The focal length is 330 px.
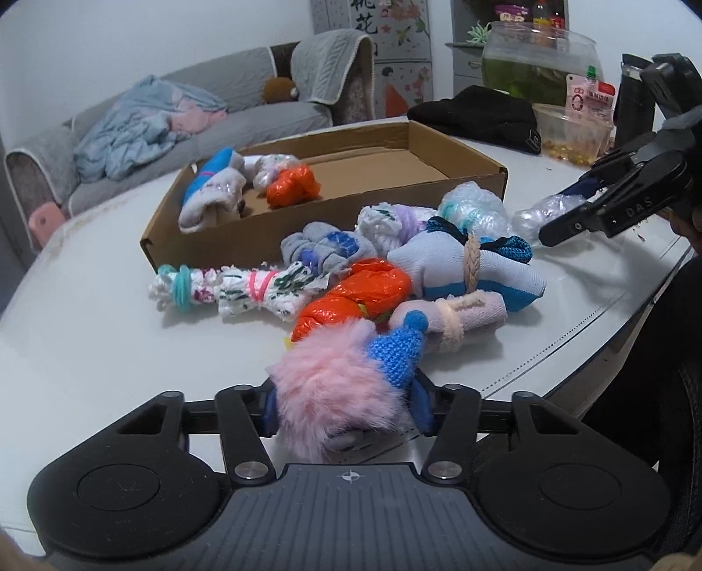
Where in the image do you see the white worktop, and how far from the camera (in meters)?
(87, 334), 0.218 meters

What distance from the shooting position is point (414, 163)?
0.398 meters

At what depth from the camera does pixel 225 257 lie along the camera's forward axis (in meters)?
0.243

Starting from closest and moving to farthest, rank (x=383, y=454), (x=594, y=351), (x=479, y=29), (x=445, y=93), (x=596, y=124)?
(x=383, y=454)
(x=594, y=351)
(x=596, y=124)
(x=479, y=29)
(x=445, y=93)

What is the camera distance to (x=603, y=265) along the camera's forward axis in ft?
0.721

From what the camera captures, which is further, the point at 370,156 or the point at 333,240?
the point at 370,156

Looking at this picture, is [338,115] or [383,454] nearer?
[383,454]

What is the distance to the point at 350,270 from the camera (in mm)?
194

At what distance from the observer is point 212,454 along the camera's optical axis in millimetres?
141

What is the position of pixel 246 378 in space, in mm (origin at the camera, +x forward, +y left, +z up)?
(177, 60, -48)

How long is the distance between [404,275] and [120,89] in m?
1.940

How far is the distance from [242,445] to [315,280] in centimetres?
14.2

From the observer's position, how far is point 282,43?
1.438 meters

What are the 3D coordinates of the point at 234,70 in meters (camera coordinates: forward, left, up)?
(1.346, 0.617, 1.181)

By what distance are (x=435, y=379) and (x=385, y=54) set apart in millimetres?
1698

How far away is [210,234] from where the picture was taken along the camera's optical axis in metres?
0.227

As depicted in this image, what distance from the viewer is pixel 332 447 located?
0.356 ft

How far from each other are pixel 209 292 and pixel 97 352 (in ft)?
0.375
